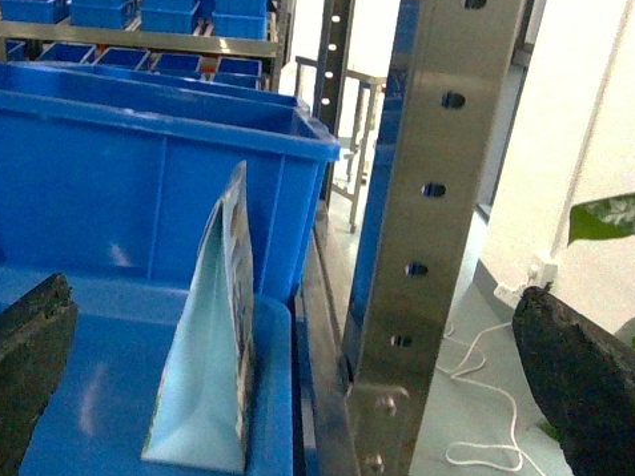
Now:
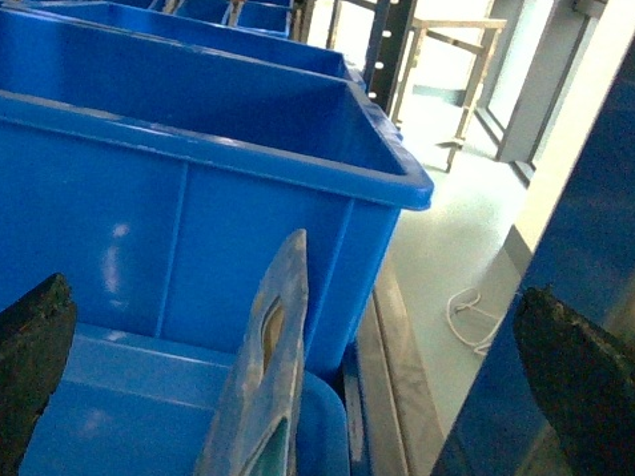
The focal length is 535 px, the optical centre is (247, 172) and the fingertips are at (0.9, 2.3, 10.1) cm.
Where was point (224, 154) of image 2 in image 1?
[192, 129]
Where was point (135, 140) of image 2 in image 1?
[127, 121]
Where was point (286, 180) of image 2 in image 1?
[237, 144]
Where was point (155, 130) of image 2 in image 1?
[142, 115]
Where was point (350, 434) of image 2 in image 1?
[295, 332]
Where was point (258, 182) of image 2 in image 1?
[218, 149]
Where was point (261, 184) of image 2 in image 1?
[220, 150]
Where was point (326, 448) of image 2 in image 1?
[275, 339]
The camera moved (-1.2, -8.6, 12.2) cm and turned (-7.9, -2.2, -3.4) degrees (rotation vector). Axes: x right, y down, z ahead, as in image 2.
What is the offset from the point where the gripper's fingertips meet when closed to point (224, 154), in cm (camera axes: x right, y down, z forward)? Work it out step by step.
Match in image 1: (192, 129)
Lens distortion: small
Without the rotation = (192, 129) rotated by (7.9, 2.2, 3.4) degrees = (217, 51)
Disparity in y = 51 - 154 = -103 px
Pixels from centre = 51 - 172 = -121 px
Depth = (focal length · move down - pixels from centre · move ahead) / disparity = (535 · (-8.6) - (-121) · 12.2) / (-103) = (-4601 - (-1476.2)) / (-103) = -3124.8 / (-103) = 30.3 cm
Right of the camera = (x - centre x) · depth / focal length = (224 - 247) · 30.3 / 535 = -1.3 cm
Down from the camera = (y - centre y) · depth / focal length = (154 - 172) · 30.3 / 535 = -1.0 cm
Offset = (right, down, depth) - fingertips = (-1.3, -1.0, 30.3) - (0.9, 2.3, 10.1) = (-2.2, -3.3, 20.2) cm
Would closing now pinch that exact spot? no
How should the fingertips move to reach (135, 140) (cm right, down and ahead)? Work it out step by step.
Match in image 1: (127, 121)
Lens distortion: small
Without the rotation = (127, 121) rotated by (7.9, 2.2, 3.4) degrees = (151, 39)
Disparity in y = 39 - 140 = -101 px
Pixels from centre = 39 - 172 = -133 px
Depth = (focal length · move down - pixels from centre · move ahead) / disparity = (535 · (-8.6) - (-133) · 12.2) / (-101) = (-4601 - (-1622.6)) / (-101) = -2978.4 / (-101) = 29.5 cm
Right of the camera = (x - centre x) · depth / focal length = (135 - 247) · 29.5 / 535 = -6.2 cm
Down from the camera = (y - centre y) · depth / focal length = (140 - 172) · 29.5 / 535 = -1.8 cm
Offset = (right, down, depth) - fingertips = (-6.2, -1.8, 29.5) - (0.9, 2.3, 10.1) = (-7.1, -4.1, 19.4) cm
Would closing now pinch that exact spot? no
